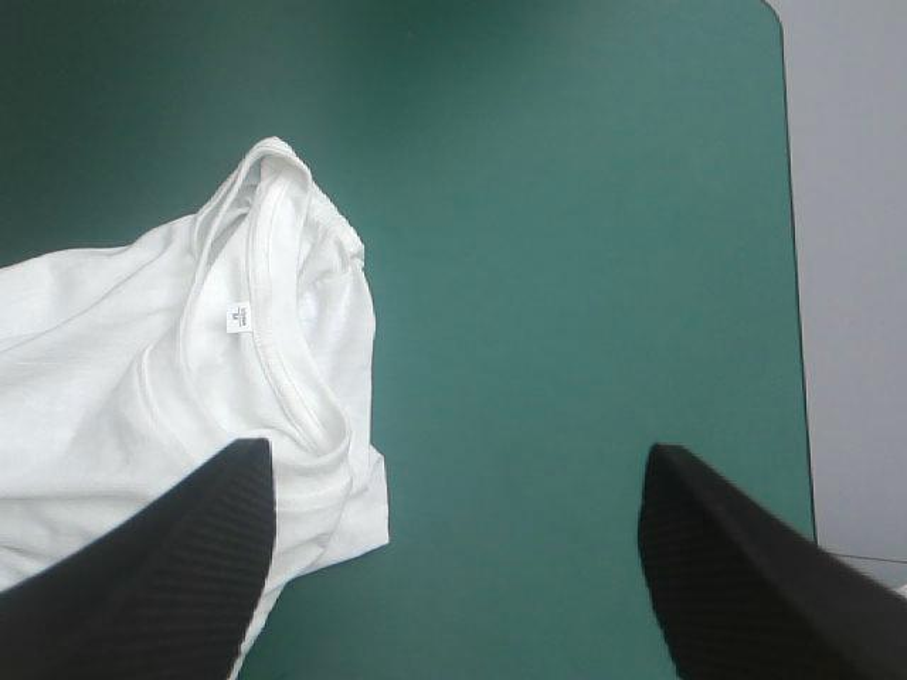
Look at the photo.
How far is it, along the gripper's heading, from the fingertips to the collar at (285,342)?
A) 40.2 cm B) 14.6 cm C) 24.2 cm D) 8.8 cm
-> C
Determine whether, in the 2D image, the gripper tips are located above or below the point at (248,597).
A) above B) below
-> A
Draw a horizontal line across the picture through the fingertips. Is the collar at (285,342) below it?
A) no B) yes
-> A
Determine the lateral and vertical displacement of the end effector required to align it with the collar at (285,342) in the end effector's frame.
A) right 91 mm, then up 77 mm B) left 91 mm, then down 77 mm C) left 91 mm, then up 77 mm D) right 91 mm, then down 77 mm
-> B
